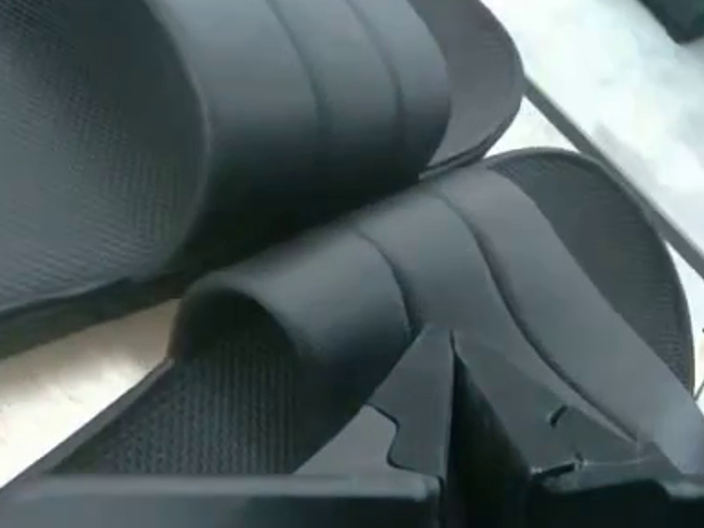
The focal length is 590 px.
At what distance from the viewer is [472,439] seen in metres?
0.082

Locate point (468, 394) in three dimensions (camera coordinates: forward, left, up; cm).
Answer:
(8.4, -1.7, -1.9)

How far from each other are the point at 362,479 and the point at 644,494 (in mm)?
20

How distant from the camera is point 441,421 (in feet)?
0.233

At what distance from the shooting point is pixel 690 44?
7.225 ft

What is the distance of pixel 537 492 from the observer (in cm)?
5.9

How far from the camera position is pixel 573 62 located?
1.906 m

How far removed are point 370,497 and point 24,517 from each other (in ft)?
0.070

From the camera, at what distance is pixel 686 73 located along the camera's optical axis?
82.99 inches

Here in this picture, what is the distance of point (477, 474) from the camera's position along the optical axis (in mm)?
80

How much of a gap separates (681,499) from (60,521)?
0.125ft

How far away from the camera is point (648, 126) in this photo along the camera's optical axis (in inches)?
74.43

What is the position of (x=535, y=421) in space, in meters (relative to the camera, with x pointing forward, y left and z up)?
(0.070, -0.022, -0.019)

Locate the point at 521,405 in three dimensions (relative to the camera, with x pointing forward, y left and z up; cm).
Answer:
(7.4, -2.2, -1.8)

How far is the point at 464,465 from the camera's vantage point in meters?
0.085
